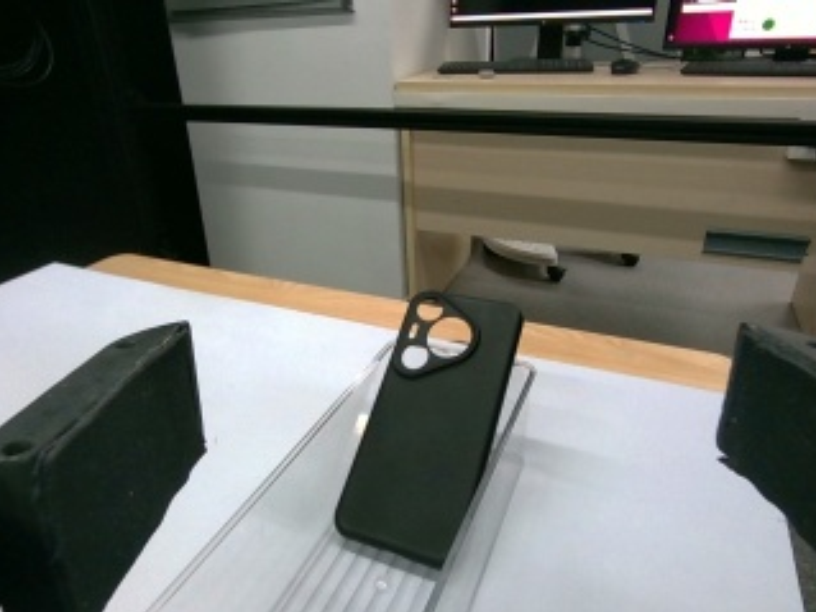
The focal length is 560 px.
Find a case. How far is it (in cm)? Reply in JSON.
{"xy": [431, 423], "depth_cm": 32.9}
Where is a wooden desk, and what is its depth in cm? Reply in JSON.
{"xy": [658, 165], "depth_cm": 133.2}
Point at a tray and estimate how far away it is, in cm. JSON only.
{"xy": [251, 539], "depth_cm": 25.6}
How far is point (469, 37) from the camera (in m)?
1.972
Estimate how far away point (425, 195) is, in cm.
162.8
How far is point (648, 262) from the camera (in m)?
2.186
